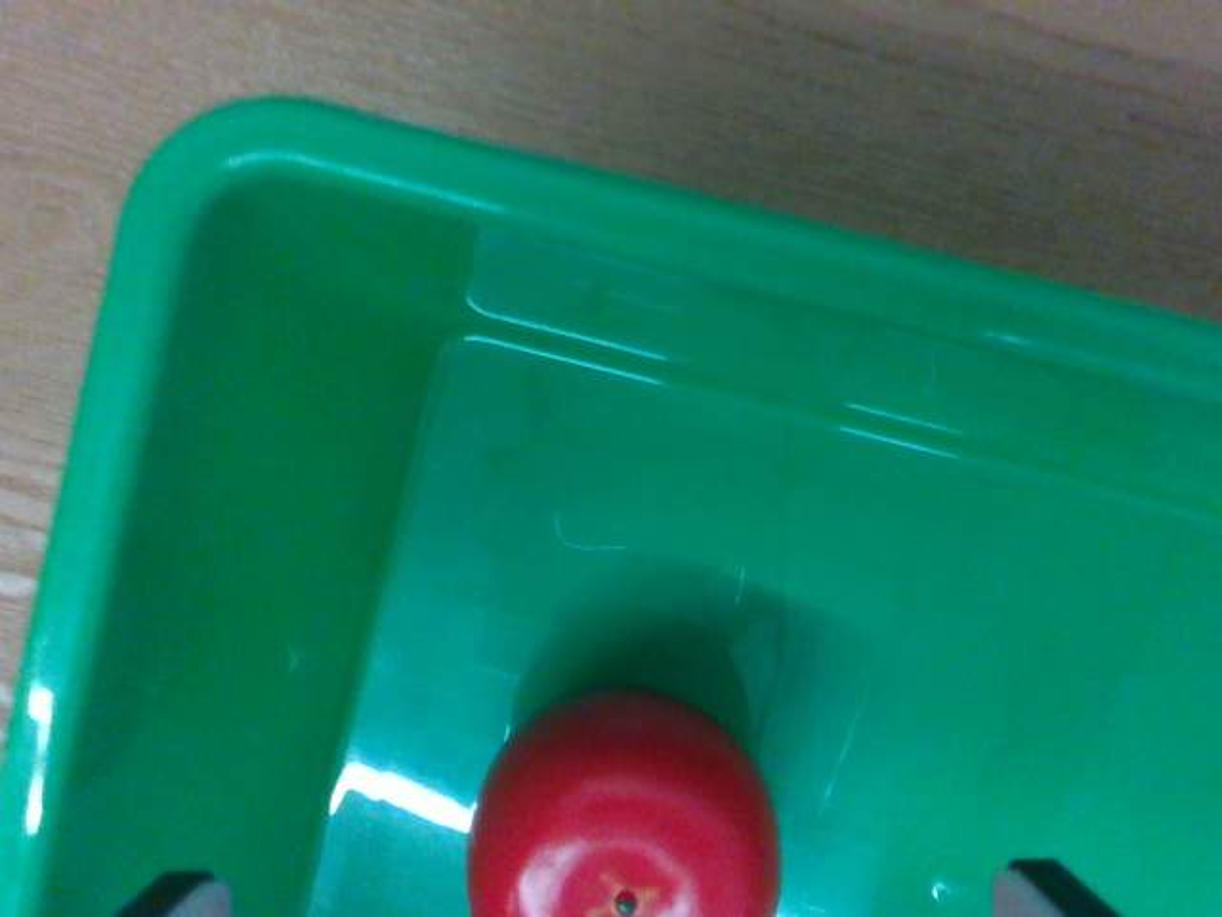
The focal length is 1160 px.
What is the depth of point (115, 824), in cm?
21.5
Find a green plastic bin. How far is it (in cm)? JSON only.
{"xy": [447, 415], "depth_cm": 31.5}
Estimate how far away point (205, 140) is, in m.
0.178
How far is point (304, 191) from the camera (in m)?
0.183
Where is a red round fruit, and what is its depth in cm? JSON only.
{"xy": [621, 807], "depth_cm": 25.8}
